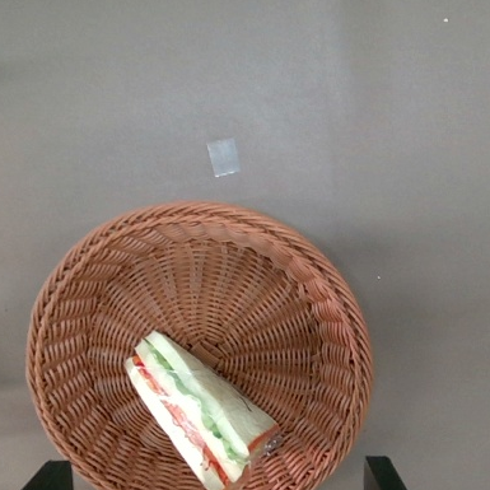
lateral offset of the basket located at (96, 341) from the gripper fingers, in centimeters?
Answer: Roughly 13.4 centimeters left for the basket located at (96, 341).
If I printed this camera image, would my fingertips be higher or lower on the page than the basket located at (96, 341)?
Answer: The fingertips are lower in the camera image.
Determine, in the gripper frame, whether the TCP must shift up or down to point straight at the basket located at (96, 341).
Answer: In the gripper frame, pointing straight at the basket located at (96, 341) requires the gripper to move down.
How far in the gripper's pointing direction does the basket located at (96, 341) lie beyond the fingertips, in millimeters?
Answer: 301 millimeters.
